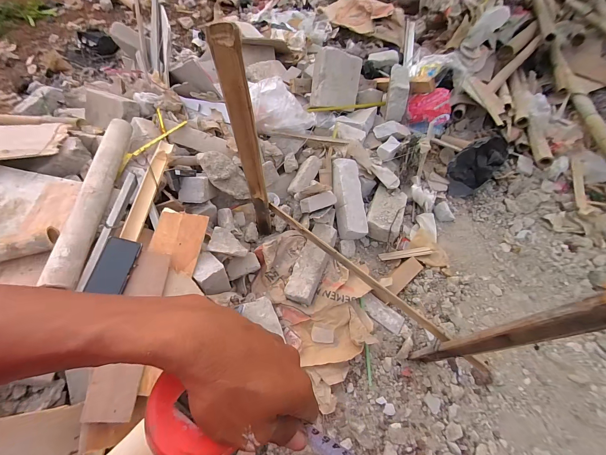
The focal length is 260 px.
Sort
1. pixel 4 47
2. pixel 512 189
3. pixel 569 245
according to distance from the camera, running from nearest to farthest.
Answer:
pixel 569 245 < pixel 512 189 < pixel 4 47

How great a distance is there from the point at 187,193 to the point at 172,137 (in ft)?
0.896

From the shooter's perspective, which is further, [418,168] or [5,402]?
[418,168]

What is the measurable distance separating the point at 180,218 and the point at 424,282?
80.6 centimetres

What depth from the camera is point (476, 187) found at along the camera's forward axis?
1147mm

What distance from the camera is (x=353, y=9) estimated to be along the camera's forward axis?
1603 mm

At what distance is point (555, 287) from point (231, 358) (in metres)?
1.154

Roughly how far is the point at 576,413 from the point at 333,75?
1.354 metres

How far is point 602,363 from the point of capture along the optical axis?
75.5 cm

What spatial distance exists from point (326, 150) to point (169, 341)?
0.987m

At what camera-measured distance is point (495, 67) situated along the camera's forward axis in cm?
165.5

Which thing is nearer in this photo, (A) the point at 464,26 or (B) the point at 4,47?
(A) the point at 464,26

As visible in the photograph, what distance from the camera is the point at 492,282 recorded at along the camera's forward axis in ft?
3.030

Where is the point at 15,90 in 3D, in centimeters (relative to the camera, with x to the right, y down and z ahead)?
(-154.6, -73.5, 140.5)

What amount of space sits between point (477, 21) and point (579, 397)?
1841mm

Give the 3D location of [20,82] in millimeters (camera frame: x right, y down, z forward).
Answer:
(-1500, -769, 1387)

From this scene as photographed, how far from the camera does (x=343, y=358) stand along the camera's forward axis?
2.318ft

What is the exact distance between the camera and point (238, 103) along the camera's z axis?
52.7cm

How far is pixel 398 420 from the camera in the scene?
674mm

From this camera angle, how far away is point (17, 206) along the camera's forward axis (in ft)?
2.239

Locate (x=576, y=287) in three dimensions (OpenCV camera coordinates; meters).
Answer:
(0.902, 0.197, 0.862)

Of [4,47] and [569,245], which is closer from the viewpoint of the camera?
[569,245]

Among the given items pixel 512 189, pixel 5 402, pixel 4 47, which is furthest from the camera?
pixel 4 47
